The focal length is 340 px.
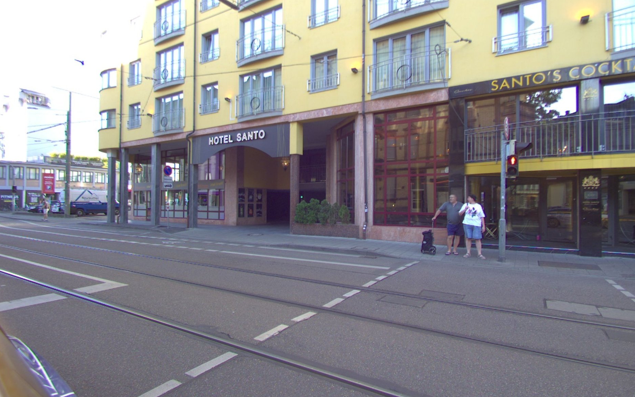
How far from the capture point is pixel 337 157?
16382mm

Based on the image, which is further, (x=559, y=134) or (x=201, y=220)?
(x=201, y=220)

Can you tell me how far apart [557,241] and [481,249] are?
428 centimetres

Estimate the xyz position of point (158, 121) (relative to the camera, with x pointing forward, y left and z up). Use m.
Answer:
(19.71, 9.34, 4.38)

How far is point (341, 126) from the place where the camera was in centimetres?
1564

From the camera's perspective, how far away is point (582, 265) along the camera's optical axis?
860 cm

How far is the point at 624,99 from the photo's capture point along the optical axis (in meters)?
9.72

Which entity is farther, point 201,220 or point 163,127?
point 201,220

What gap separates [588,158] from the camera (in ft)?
30.7

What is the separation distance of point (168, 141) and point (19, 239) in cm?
848

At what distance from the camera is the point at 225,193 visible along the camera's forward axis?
25.6m

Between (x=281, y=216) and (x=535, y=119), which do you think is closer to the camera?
(x=535, y=119)

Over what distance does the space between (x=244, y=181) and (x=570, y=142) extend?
54.0 feet

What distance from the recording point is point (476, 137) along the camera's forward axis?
11690 mm

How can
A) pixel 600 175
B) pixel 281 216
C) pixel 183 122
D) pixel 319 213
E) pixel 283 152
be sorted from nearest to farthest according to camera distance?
1. pixel 600 175
2. pixel 319 213
3. pixel 283 152
4. pixel 183 122
5. pixel 281 216

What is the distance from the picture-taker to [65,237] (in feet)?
48.5

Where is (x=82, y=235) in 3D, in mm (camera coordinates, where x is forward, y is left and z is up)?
(15836, 11144, -1711)

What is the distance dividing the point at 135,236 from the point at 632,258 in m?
18.7

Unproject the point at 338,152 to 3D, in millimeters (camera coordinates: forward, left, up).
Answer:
(16290, -979, 2147)

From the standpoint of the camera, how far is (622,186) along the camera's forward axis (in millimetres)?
11063

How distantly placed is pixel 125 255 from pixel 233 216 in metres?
11.0

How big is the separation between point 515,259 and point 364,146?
6.40 metres

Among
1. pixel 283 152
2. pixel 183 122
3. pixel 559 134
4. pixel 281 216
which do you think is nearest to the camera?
pixel 559 134
